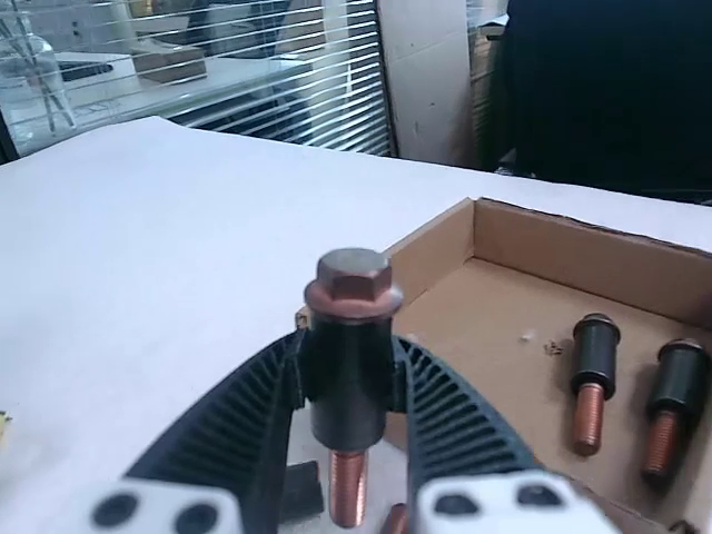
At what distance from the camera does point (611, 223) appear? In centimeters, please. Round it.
Point (611, 223) sits 36cm from the camera.
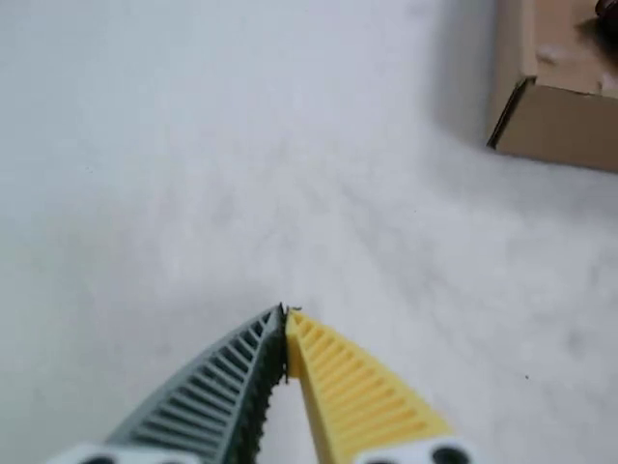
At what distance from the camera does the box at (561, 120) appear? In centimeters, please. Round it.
The box at (561, 120) sits 16cm from the camera.
